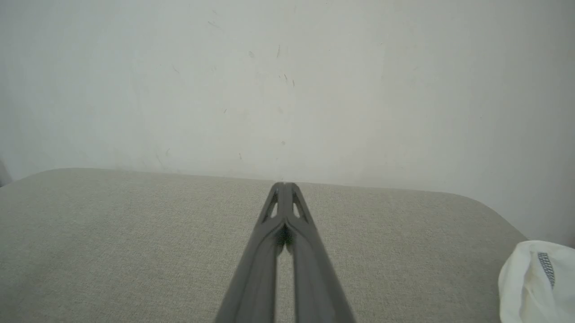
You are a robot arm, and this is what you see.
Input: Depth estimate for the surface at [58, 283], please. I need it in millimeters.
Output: 238mm
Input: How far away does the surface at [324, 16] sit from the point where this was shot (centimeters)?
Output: 48.0cm
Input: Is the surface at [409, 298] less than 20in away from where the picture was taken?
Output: yes
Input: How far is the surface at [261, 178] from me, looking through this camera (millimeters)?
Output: 645mm
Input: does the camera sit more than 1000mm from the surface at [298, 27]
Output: no
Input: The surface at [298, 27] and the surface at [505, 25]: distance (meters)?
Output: 0.442m
